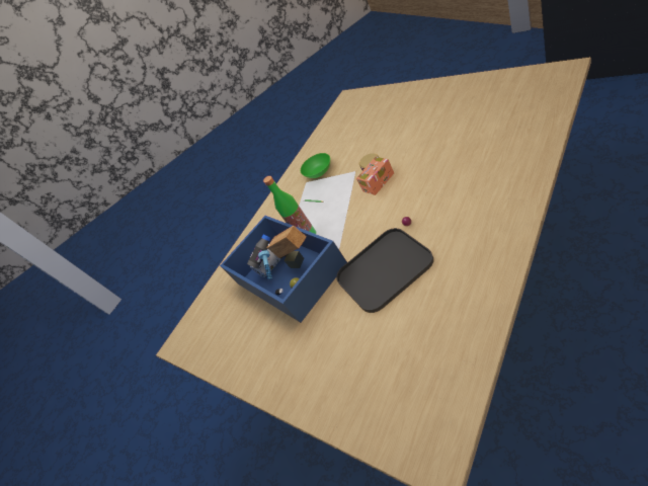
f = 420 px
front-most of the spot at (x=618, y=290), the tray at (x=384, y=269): The tray at (x=384, y=269).
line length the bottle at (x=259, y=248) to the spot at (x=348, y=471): 1.0 m.
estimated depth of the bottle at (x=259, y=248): 1.5 m.
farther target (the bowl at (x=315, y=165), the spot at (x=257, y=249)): The bowl at (x=315, y=165).
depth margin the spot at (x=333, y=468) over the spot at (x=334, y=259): 0.3 m.
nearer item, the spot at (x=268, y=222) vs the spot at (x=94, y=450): The spot at (x=268, y=222).
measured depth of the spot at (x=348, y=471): 1.7 m.
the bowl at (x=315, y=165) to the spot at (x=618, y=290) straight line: 1.3 m.
